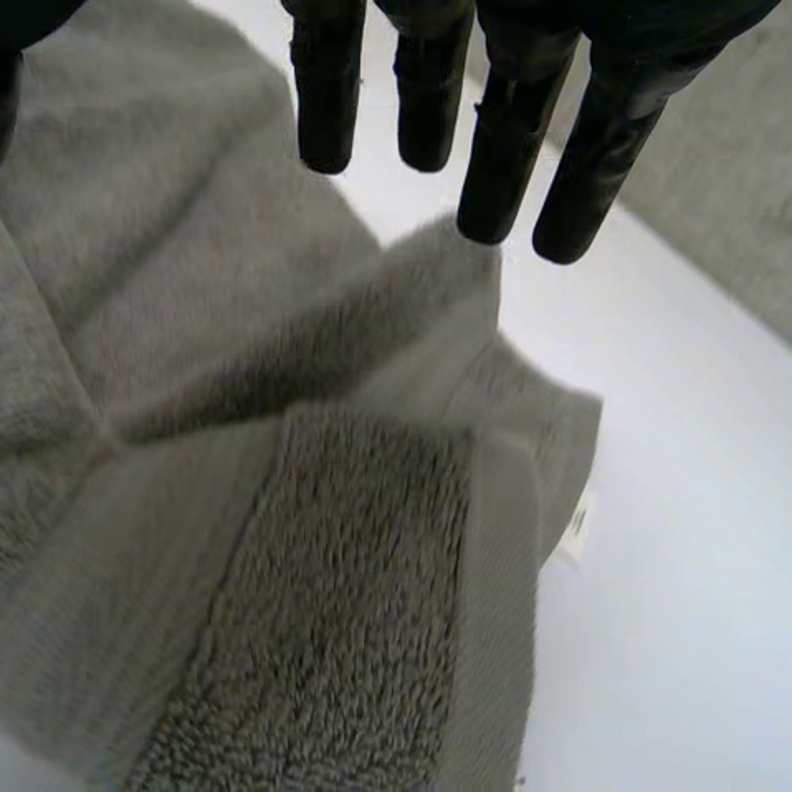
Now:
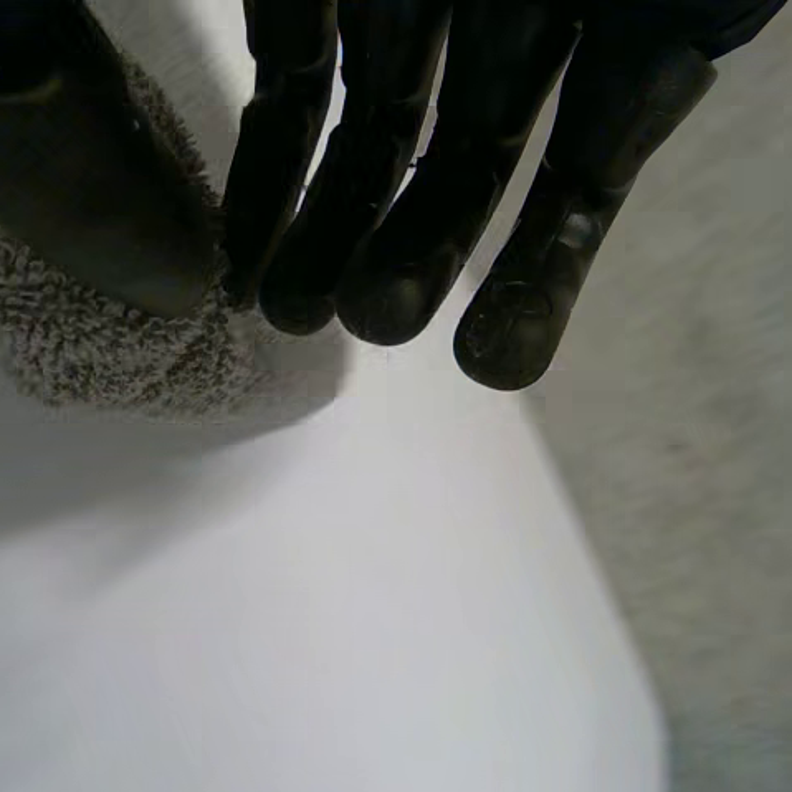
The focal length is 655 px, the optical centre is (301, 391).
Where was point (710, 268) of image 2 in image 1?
out of view
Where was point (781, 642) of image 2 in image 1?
out of view
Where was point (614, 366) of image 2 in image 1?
out of view
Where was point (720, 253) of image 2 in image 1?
out of view
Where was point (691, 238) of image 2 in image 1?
out of view
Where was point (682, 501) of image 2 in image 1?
out of view
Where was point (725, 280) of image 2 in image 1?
out of view
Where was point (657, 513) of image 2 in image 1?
out of view
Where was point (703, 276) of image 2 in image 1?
out of view
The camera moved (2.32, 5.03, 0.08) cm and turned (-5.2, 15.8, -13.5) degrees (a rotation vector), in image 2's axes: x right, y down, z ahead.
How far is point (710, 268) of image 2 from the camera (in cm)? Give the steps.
In image 1: out of view, so can't triangulate
Depth by eye ≈ 53.1 cm
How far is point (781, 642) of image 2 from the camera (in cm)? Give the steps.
In image 1: out of view, so can't triangulate
Depth by eye ≈ 55.6 cm
